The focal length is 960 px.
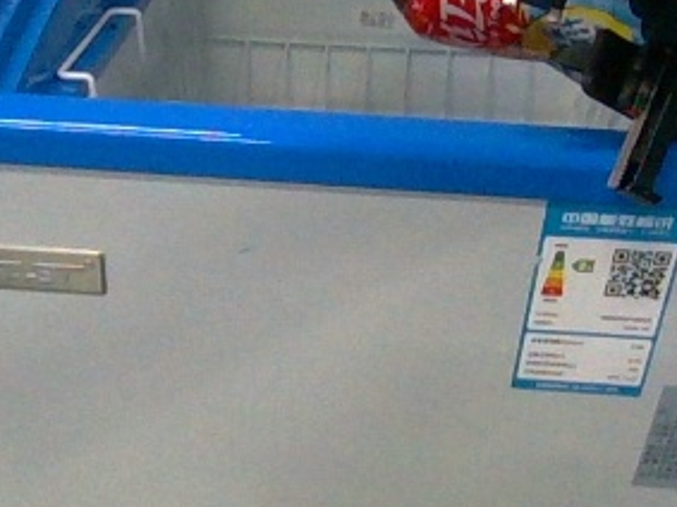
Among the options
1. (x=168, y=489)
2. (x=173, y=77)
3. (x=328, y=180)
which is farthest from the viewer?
(x=173, y=77)

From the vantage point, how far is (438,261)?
444 mm

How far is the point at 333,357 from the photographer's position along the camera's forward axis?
471 mm

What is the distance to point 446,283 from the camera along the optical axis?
449mm

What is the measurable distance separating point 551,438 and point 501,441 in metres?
0.025

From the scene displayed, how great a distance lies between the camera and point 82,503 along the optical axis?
525mm

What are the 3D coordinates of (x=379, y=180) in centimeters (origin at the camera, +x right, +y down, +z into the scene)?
(1.7, -3.2, 42.3)

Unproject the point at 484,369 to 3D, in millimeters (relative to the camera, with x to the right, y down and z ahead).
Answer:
(70, 57, 473)

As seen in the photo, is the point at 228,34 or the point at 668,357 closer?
the point at 668,357

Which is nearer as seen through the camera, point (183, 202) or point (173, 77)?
point (183, 202)

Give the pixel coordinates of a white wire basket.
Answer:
[276, 68]

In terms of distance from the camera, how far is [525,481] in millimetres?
508

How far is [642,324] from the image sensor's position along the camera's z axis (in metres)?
0.457

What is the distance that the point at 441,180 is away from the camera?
0.421m

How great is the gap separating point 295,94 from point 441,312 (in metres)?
0.528

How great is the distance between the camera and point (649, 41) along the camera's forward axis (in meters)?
0.381

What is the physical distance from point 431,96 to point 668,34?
57.5cm

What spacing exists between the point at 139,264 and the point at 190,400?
0.082m
